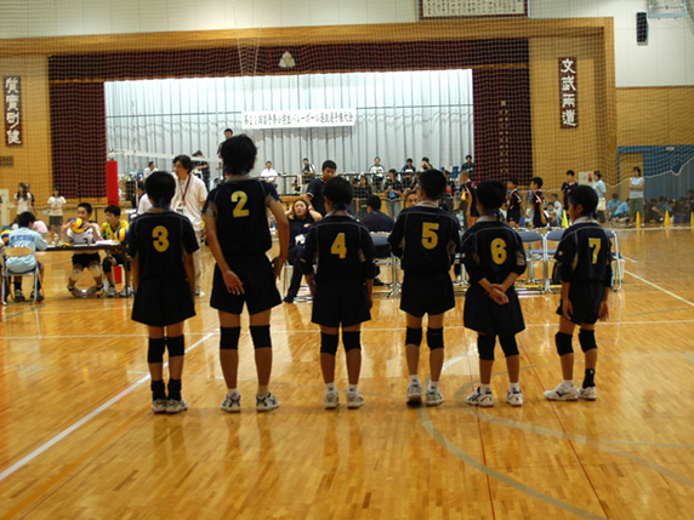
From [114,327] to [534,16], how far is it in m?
16.6

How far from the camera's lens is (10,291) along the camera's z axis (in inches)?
439

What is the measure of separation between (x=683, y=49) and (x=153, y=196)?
69.4 feet

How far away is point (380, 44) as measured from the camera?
876 inches

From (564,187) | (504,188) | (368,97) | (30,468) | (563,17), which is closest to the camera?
(30,468)

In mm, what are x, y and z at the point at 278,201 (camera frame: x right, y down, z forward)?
(-412, -350, 4791)

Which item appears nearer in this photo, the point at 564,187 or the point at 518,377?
the point at 518,377

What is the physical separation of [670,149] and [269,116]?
12112 mm

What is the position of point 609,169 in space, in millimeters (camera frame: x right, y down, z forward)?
(7493, -2596, 22700)

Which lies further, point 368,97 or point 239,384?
point 368,97

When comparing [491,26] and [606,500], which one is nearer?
[606,500]

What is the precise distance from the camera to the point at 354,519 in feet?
10.7

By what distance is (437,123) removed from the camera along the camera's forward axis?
25.7 metres

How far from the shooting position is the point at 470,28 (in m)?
21.6

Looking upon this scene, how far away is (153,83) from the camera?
25732 millimetres

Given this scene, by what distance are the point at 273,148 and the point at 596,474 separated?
75.5 ft

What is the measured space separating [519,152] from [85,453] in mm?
20494

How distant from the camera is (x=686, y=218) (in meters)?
21.7

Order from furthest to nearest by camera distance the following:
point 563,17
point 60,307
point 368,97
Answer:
point 368,97
point 563,17
point 60,307

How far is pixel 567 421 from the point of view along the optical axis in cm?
456

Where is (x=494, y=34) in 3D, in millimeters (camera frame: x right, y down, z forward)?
(4043, -6190, 21841)

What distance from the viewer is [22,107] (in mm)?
23575

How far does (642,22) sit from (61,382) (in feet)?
65.8
